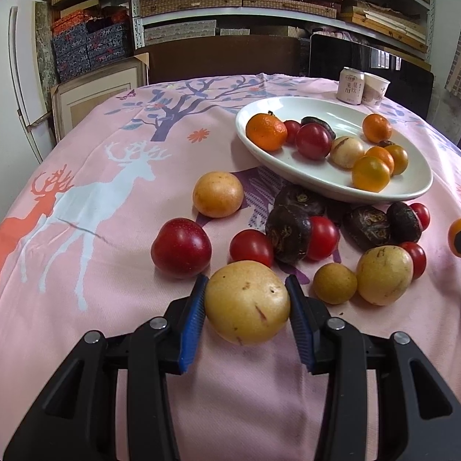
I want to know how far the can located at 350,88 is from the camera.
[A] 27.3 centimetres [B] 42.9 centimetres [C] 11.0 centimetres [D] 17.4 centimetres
[B]
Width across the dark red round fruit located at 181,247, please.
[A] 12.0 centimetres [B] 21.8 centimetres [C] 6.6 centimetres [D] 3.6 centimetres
[D]
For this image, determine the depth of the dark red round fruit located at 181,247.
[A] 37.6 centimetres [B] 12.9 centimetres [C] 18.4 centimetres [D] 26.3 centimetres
[B]
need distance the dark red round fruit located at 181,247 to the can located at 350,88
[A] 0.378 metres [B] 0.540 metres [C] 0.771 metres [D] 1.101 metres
[B]
